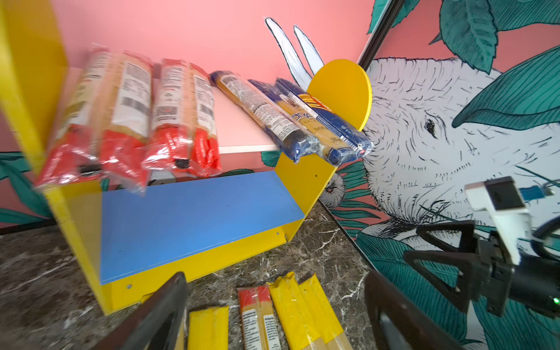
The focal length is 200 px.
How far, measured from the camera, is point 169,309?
80 millimetres

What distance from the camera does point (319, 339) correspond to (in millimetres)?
482

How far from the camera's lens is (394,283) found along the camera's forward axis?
0.749m

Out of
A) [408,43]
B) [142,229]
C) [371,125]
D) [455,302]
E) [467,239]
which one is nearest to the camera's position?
[455,302]

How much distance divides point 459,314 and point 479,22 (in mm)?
779

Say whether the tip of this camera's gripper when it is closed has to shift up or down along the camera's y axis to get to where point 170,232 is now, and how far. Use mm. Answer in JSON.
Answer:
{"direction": "down", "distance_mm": 79}

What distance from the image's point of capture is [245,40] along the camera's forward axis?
50.7 centimetres

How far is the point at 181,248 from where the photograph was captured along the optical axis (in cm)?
41.8

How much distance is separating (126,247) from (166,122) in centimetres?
30.7

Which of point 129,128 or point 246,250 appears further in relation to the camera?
point 246,250

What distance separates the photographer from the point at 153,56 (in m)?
0.425

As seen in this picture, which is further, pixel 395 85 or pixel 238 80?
pixel 395 85

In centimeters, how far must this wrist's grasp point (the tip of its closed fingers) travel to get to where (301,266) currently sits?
61.0

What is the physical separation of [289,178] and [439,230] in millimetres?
414

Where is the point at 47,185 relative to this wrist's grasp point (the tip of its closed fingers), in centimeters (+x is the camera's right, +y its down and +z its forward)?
(-17.9, -3.9, 5.8)

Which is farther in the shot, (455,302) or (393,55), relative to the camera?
(393,55)

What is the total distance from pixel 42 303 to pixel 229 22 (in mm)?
680

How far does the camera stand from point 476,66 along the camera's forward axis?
1.690 ft

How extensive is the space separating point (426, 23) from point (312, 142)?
607 millimetres

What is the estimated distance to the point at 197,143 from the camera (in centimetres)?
21.6

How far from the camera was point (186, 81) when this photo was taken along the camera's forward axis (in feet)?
0.996

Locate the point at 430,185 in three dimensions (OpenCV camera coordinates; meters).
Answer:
(0.494, 0.048, 0.623)

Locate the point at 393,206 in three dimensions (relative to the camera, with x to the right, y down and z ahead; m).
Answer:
(0.437, 0.129, 0.725)

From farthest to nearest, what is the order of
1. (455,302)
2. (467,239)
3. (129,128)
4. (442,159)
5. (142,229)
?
(442,159)
(142,229)
(467,239)
(455,302)
(129,128)

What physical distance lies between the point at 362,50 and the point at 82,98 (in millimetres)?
813

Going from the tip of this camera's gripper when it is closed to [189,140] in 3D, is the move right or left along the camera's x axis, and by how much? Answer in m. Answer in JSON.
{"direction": "left", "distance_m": 0.091}

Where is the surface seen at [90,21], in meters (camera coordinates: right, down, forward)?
(-0.328, -0.247, 0.347)
